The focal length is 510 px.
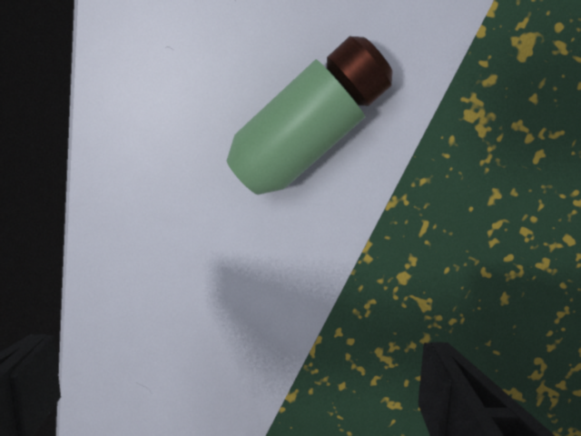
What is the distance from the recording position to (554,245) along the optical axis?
17.0 centimetres

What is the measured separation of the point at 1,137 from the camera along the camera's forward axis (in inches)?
22.34

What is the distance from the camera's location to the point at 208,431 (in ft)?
0.626

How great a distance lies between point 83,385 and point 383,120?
14.2 centimetres

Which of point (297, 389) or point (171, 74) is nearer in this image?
point (171, 74)

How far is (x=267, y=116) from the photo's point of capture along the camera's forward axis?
14.6 centimetres

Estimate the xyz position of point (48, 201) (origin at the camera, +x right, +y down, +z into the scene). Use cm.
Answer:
(-32.9, -2.3, 69.8)

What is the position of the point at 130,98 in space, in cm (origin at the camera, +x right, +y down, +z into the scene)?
(-5.1, -3.8, 16.4)

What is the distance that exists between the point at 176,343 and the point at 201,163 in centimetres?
6.5

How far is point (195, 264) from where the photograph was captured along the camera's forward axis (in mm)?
176

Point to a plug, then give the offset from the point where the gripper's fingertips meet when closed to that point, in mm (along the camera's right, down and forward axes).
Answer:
(309, 116), offset (16, -59, 36)

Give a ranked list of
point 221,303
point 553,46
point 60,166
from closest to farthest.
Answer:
point 553,46, point 221,303, point 60,166

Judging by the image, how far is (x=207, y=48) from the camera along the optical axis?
160 mm

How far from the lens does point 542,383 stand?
0.181 metres

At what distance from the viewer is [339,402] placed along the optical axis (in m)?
0.186

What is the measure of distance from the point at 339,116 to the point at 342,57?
0.053 ft

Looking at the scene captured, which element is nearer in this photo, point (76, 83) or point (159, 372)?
point (76, 83)

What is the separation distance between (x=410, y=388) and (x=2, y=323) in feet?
1.958
